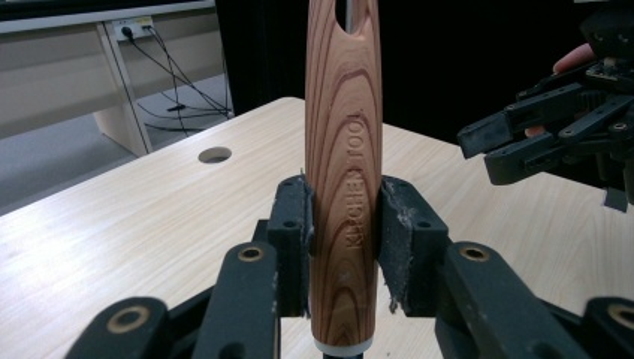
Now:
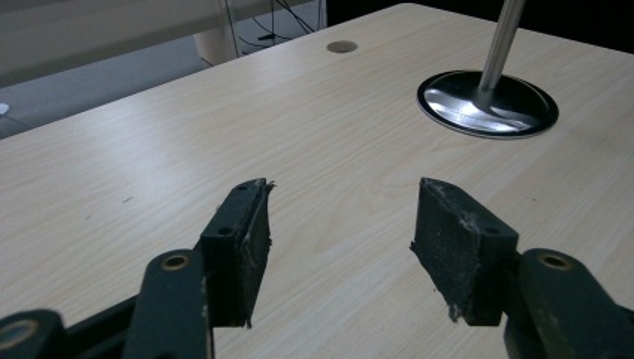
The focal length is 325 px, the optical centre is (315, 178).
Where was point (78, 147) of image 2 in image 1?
out of view
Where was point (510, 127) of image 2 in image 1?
hidden
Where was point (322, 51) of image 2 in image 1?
[192, 162]
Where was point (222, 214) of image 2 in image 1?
on the gripper
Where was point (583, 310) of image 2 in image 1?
on the gripper
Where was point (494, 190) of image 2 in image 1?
hidden
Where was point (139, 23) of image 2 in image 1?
[15, 107]
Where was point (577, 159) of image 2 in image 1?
hidden
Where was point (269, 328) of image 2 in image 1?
out of view
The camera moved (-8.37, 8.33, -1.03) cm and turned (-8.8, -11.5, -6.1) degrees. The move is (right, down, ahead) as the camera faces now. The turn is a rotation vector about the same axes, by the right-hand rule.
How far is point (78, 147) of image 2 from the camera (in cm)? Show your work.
Match in image 1: out of view, so can't triangulate
Depth by eye ≈ 33.9 cm
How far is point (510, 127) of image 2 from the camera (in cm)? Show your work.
Match in image 1: hidden, so can't triangulate
Depth by eye ≈ 31.7 cm
